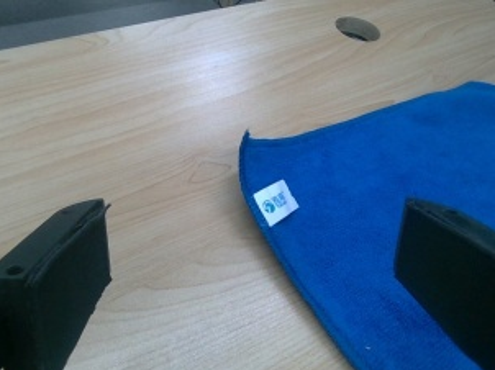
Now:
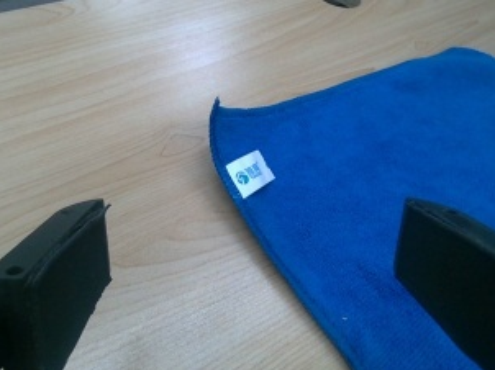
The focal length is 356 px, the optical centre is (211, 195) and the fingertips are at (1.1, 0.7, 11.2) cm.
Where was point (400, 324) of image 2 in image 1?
[423, 356]
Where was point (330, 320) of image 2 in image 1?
[354, 348]
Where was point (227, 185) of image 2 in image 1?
[254, 213]
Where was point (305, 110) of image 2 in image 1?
[328, 141]
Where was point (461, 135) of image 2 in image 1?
[479, 168]
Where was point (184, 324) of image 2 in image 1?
[212, 347]
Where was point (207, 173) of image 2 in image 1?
[234, 200]
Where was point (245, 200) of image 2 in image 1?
[271, 228]
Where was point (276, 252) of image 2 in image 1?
[300, 280]
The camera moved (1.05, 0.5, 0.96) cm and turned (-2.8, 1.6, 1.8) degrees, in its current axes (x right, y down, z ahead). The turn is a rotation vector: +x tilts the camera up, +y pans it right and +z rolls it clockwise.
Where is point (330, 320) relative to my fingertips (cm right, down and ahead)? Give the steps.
In image 1: (354, 348)
Lens distortion: small, but there's too little parallax to triangulate reliably
Estimated depth: about 17.0 cm
Right of the camera = (x - centre x) * depth / focal length = (330 - 211) * 17.0 / 356 = 5.7 cm
Down from the camera = (y - centre y) * depth / focal length = (320 - 195) * 17.0 / 356 = 6.0 cm
Offset = (right, down, depth) - fingertips = (5.7, 6.0, 17.0) - (1.1, 0.7, 11.2) = (4.6, 5.3, 5.8) cm
Between the fingers? no
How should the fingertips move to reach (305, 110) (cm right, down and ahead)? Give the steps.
In image 1: (328, 141)
Lens distortion: small
Without the rotation = (328, 141) rotated by (2.8, -1.6, -1.8) degrees = (316, 120)
Shift in x = 316 - 305 = 11 px
Pixels from centre = 316 - 211 = 105 px
Depth = (focal length * move right - pixels from centre * move ahead) / shift = (356 * 1.05 - 105 * 0.96) / 11 = (373.8 - 100.8) / 11 = 273 / 11 = 24.8 cm
Right of the camera = (x - centre x) * depth / focal length = (305 - 211) * 24.8 / 356 = 6.5 cm
Down from the camera = (y - centre y) * depth / focal length = (110 - 195) * 24.8 / 356 = -5.9 cm
Offset = (right, down, depth) - fingertips = (6.5, -5.9, 24.8) - (1.1, 0.7, 11.2) = (5.4, -6.6, 13.6) cm
Between the fingers? no
